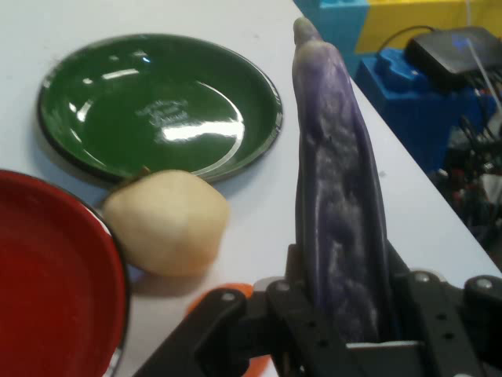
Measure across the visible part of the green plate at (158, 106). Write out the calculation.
True size ≈ 21.9 cm
Edges: (37, 106), (281, 110)
Size in the image = √((281 - 37)² + (110 - 106)²) = 244 px
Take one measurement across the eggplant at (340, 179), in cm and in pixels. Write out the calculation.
True size ≈ 2.8 cm
Edges: (298, 181), (378, 178)
Size in the image = √((378 - 298)² + (181 - 178)²) = 80 px
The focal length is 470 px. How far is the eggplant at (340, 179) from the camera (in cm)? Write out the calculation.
Distance = focal length × true size / size in the image = 470 × 2.8 / 80 = 16.4 cm
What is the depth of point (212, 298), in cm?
13.6
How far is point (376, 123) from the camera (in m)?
0.528
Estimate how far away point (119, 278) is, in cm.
31.2
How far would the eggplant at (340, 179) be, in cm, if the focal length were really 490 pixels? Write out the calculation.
Distance = focal length × true size / size in the image = 490 × 2.8 / 80 = 17.1 cm
